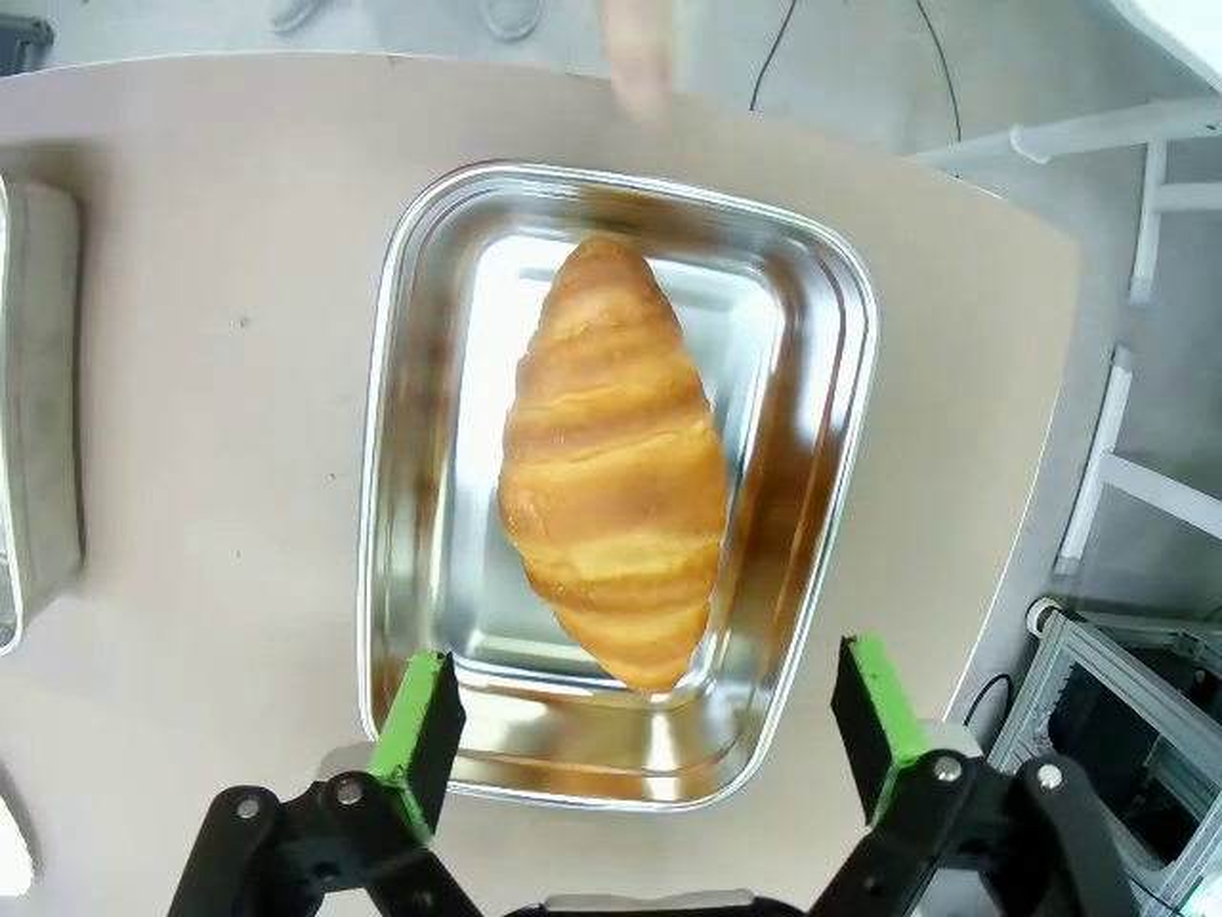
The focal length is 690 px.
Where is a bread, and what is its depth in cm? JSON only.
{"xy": [611, 461], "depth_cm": 18.0}
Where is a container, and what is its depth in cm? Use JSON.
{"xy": [812, 365], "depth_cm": 19.3}
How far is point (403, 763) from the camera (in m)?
0.107
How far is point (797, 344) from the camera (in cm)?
20.5
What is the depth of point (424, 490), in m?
0.217
